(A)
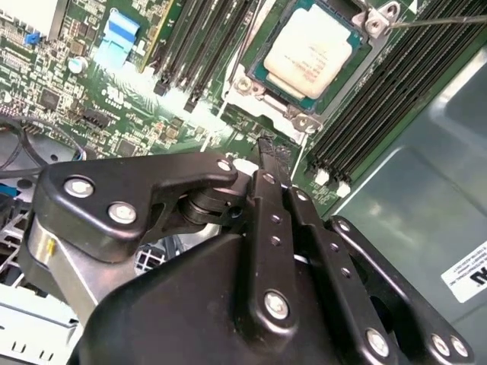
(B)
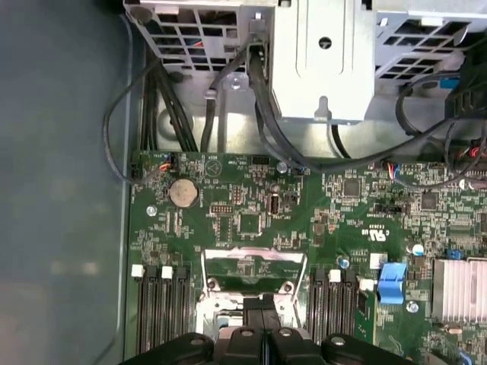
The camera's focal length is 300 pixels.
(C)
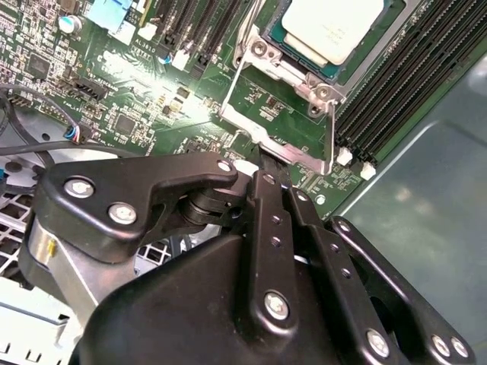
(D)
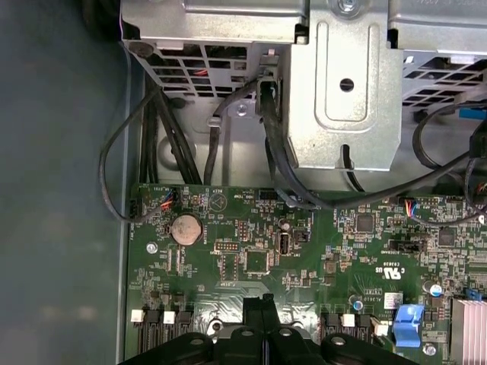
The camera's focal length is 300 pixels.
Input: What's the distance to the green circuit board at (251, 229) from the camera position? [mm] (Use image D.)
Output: In camera coordinates, the green circuit board at (251, 229) has a depth of 208 mm.
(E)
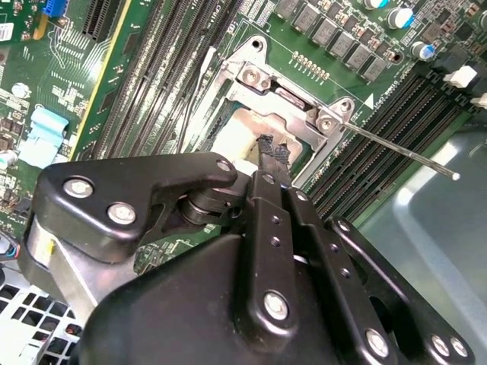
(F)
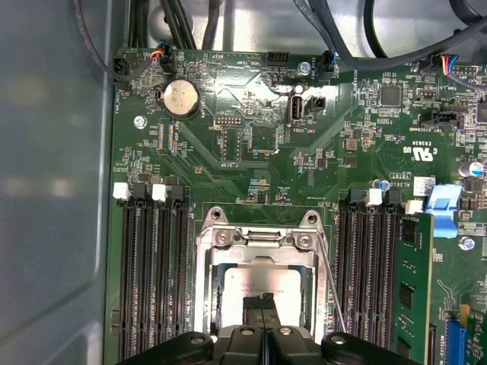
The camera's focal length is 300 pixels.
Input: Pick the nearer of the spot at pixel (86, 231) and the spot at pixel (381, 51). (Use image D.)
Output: Of the two, the spot at pixel (86, 231) and the spot at pixel (381, 51), the one nearest the camera is the spot at pixel (381, 51).
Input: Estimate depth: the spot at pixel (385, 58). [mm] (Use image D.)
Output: The z-distance from the camera to the spot at pixel (385, 58) is 127 mm.
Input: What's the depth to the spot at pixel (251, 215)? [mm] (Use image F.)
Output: The spot at pixel (251, 215) lies at roughly 176 mm from the camera.
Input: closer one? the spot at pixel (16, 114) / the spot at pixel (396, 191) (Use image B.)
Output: Of the two, the spot at pixel (16, 114) and the spot at pixel (396, 191), the one nearest the camera is the spot at pixel (16, 114).
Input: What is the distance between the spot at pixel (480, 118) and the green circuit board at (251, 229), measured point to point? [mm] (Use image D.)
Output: The direct distance between the spot at pixel (480, 118) and the green circuit board at (251, 229) works out to 170 mm.
